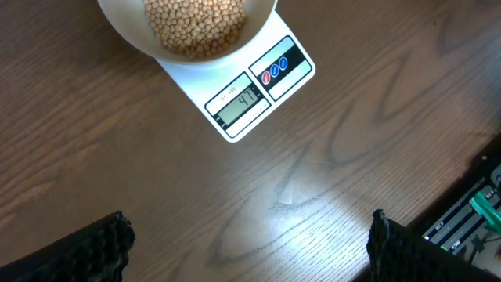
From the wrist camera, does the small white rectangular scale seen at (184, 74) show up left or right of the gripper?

left

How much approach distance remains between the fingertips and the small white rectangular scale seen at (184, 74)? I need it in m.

0.239

